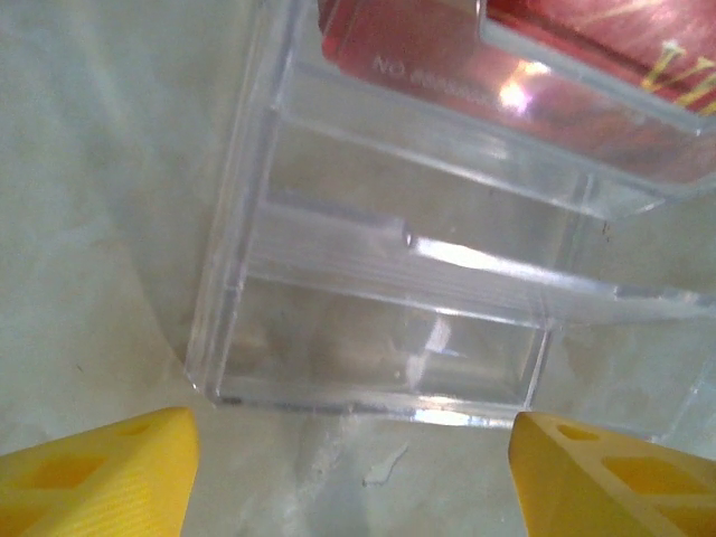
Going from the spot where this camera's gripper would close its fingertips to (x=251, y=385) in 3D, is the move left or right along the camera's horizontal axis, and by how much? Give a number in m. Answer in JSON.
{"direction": "left", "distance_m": 0.027}

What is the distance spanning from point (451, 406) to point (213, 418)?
0.07 m

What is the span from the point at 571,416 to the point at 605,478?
0.10 m

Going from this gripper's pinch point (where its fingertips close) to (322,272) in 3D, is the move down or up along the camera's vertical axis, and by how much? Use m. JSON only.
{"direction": "up", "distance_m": 0.034}

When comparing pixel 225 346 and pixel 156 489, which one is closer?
pixel 156 489

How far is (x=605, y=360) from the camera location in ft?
0.50

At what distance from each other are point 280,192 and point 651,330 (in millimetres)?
139

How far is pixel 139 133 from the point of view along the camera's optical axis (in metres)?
0.10

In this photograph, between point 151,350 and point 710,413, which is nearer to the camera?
point 151,350

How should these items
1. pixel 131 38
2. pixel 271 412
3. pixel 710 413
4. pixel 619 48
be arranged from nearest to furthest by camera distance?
1. pixel 619 48
2. pixel 131 38
3. pixel 271 412
4. pixel 710 413

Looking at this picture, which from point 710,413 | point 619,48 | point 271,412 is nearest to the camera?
point 619,48

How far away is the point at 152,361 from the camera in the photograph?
10.7 cm

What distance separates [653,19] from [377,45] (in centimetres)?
4.1

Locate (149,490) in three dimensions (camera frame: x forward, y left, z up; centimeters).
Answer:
(7.4, 3.4, -3.7)

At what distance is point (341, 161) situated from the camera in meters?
0.11

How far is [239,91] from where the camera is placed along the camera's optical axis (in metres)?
0.10

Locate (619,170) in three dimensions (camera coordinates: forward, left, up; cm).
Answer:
(9.6, -5.9, 2.2)

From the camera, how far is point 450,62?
0.240 feet

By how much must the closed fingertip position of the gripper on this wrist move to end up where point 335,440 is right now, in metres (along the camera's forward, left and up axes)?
(0.032, 0.005, -0.014)

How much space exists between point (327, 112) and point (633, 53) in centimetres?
6.2

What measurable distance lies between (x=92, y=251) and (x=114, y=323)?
0.058 ft

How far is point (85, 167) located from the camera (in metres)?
0.10

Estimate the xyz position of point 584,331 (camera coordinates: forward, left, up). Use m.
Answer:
(0.147, -0.078, -0.020)

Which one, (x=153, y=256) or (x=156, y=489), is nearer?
(x=156, y=489)

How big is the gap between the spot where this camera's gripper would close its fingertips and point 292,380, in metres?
0.03

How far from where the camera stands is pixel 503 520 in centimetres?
15.1

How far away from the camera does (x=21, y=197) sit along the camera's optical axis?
0.307 feet
